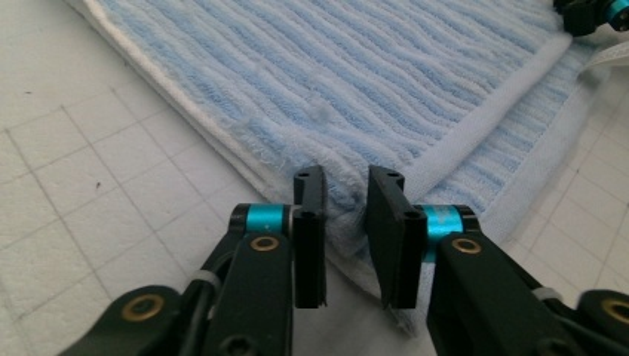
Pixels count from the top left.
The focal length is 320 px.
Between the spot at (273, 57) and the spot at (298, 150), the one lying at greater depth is the spot at (273, 57).
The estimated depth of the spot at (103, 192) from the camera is 11.4 cm.
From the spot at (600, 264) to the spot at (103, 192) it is 19.0 cm.
